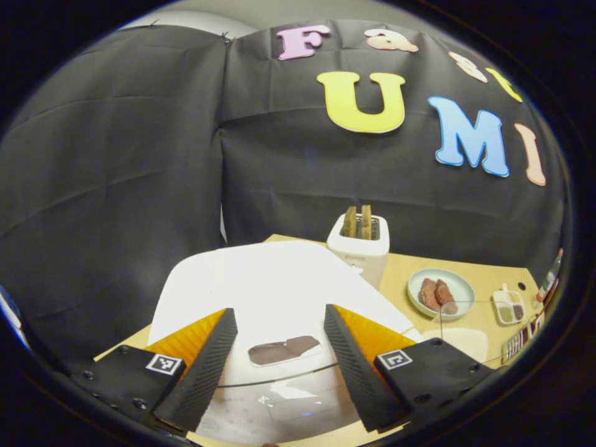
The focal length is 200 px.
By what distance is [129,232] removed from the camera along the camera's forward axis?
0.538 m

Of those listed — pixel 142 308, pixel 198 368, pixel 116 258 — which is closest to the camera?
pixel 198 368

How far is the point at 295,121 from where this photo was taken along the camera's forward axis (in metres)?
0.683

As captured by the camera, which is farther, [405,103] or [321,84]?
[321,84]

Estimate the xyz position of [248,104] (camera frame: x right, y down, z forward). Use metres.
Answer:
(-0.201, -0.605, 0.718)

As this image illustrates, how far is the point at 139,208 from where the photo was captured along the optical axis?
0.565 metres

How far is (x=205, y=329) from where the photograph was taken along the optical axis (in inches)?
3.93

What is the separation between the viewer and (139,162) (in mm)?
527

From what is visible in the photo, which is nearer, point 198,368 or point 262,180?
point 198,368

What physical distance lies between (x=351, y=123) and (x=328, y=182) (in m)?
0.270

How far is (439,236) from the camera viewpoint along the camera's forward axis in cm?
61.9

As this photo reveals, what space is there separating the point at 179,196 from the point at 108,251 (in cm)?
39.3

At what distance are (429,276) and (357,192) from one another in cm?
41.5

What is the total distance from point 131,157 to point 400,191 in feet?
3.217

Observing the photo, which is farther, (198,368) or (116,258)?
(116,258)

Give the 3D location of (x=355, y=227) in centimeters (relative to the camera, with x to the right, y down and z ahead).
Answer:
(13.5, 1.0, 45.0)

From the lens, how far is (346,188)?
28.00 inches

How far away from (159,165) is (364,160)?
76.9cm

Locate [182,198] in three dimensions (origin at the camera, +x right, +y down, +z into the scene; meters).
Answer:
(-0.474, -0.122, 0.719)

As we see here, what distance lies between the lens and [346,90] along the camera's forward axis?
57.8 centimetres

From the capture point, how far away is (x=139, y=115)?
0.458 meters

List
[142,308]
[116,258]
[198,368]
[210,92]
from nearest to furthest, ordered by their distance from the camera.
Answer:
[198,368]
[116,258]
[142,308]
[210,92]

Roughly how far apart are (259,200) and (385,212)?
0.529 meters
